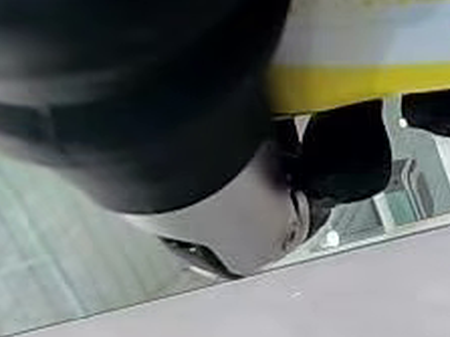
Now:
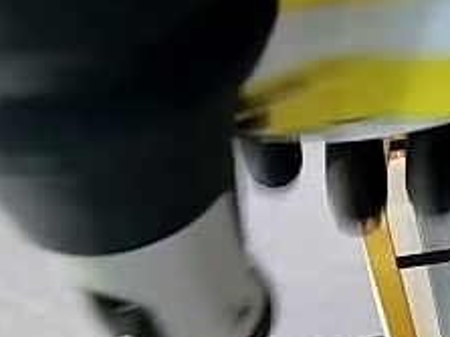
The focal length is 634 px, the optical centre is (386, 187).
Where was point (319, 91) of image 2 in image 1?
moved
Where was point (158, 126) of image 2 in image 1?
on the gripper
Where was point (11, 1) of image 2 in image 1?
on the gripper
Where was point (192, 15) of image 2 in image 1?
on the gripper
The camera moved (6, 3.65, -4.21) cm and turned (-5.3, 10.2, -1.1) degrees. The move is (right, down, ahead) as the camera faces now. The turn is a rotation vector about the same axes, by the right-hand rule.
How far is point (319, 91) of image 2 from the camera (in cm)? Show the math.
In image 1: it moved, so can't triangulate
Estimated depth ~ 13.1 cm
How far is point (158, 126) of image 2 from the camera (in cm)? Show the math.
In image 1: it moves with the camera, so can't triangulate
Estimated depth ~ 7.2 cm
